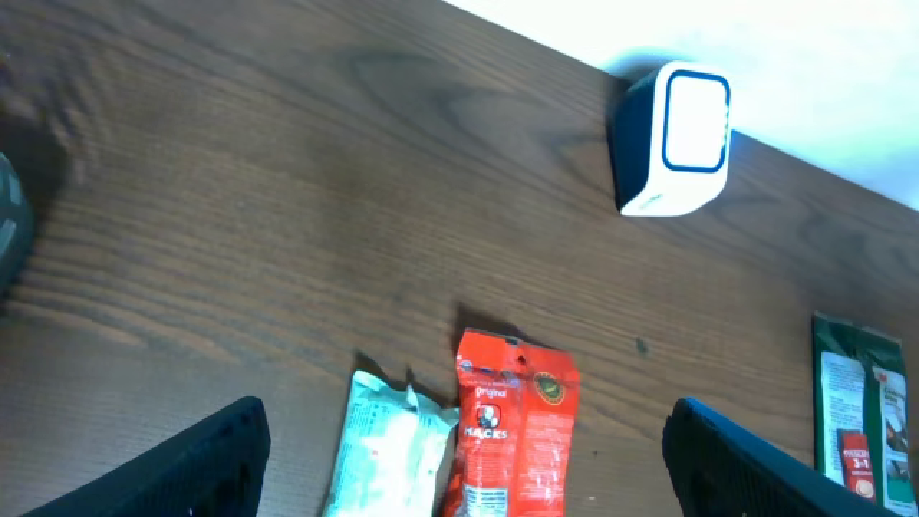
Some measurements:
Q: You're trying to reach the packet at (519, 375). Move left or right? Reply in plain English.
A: With respect to the fingers, the packet at (519, 375) is located on the right.
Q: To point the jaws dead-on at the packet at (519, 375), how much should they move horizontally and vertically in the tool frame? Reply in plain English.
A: To line the gripper up with the packet at (519, 375) in its own frame, it should move 4.2 cm right and 16.3 cm down.
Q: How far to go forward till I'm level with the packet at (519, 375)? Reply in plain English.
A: Projected onto the approach axis, the distance from the fingertips to the packet at (519, 375) comes to 20.9 cm.
